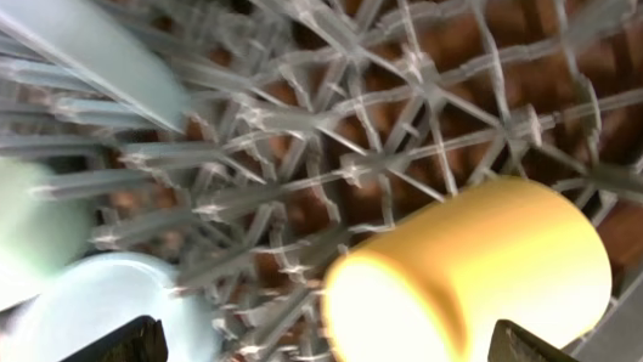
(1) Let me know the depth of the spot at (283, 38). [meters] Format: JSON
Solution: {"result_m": 0.257}
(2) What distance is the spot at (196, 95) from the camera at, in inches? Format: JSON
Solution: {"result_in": 10.5}
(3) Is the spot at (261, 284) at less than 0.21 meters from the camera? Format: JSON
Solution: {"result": false}
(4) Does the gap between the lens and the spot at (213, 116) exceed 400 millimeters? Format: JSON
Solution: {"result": false}
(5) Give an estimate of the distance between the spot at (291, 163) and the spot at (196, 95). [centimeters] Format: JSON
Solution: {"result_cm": 7.8}
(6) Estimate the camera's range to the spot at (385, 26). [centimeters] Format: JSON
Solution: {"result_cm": 23.9}
